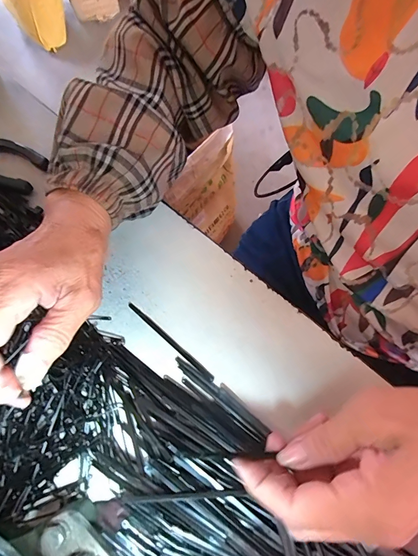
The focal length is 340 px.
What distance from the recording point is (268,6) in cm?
21.3

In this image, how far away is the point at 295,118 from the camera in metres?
0.255

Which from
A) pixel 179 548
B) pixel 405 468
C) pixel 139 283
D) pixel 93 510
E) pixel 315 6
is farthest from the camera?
pixel 139 283

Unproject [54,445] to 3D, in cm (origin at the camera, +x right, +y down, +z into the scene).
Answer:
(-11.9, 13.0, 26.1)

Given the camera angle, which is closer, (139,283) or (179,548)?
(179,548)

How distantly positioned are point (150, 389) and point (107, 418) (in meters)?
0.041

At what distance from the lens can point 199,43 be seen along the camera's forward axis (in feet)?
0.825

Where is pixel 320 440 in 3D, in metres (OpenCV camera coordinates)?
(0.066, 0.095, 0.199)

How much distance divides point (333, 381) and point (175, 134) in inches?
9.39

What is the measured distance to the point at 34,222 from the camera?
33.8 centimetres

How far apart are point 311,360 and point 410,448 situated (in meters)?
0.108

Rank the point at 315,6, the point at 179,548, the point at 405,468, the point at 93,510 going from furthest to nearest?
the point at 93,510, the point at 179,548, the point at 315,6, the point at 405,468

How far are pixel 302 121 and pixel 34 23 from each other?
1873 mm

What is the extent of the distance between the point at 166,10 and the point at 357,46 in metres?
0.148

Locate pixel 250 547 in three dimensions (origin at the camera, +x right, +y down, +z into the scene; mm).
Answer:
(27, 178, 224)

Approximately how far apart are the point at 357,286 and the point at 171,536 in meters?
0.252

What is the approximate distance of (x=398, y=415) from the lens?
0.565 ft

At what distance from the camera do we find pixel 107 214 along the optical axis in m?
0.250

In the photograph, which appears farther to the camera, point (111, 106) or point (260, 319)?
point (260, 319)

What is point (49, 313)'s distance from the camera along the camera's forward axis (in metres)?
0.211

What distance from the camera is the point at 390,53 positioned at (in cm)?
18.2

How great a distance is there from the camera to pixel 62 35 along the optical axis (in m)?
1.640

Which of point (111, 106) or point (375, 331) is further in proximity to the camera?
point (375, 331)
